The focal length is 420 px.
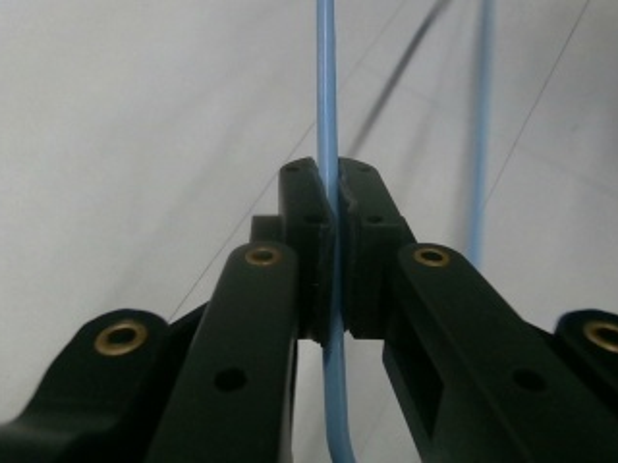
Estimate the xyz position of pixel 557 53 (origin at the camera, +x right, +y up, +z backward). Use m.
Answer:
(0.141, 0.101, -0.241)

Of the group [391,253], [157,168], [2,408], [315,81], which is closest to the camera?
[391,253]

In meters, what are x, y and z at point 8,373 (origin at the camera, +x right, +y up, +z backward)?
(-0.120, -0.057, -0.162)

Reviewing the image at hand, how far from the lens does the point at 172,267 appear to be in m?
0.18

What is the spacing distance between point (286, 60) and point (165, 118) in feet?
0.24

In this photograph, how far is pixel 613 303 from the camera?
0.19 m

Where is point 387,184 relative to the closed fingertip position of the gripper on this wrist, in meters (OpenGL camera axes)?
(0.036, 0.018, -0.096)

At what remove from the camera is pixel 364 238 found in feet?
0.28

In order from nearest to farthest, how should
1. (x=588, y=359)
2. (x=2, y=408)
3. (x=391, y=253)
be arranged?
1. (x=588, y=359)
2. (x=391, y=253)
3. (x=2, y=408)

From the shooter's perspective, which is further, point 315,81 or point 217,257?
point 315,81

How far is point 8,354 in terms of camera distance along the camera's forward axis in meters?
0.17

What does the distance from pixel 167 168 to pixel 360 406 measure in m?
0.14

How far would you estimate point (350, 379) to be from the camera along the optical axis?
17.0 cm

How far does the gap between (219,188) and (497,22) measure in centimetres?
19.1

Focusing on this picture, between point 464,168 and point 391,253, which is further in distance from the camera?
point 464,168

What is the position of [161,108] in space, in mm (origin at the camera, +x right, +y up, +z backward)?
(-76, 63, -213)

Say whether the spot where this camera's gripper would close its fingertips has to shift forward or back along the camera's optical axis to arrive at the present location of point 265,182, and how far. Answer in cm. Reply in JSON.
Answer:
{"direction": "forward", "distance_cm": 9.4}

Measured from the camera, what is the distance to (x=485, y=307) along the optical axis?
2.65 inches

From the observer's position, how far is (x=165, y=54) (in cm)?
22.7

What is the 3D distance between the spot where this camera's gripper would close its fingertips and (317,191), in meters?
0.009

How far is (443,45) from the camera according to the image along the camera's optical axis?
239 mm

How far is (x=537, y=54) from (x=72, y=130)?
0.26 metres

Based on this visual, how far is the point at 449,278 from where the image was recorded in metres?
0.07

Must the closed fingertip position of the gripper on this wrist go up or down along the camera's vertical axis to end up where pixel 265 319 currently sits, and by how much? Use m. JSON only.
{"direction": "down", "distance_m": 0.018}

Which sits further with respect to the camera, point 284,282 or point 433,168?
point 433,168

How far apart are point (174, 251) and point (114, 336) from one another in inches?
4.95

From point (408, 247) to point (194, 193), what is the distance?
137 millimetres
